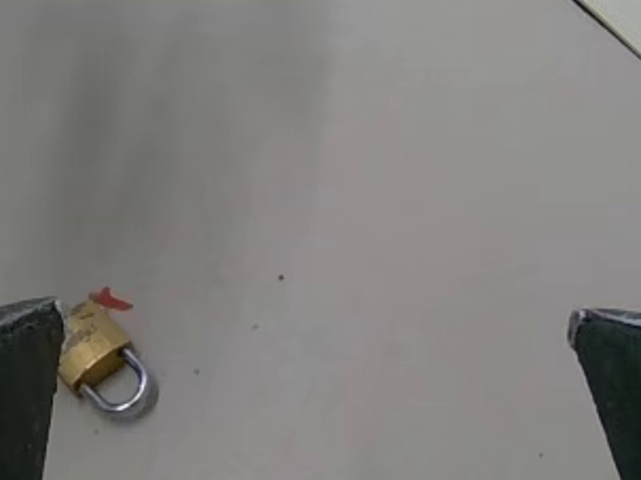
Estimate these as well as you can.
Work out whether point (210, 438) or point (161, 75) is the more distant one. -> point (161, 75)
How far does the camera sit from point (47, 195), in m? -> The camera is 0.289 m from point (47, 195).
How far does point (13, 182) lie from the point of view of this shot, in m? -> That's 0.294 m.
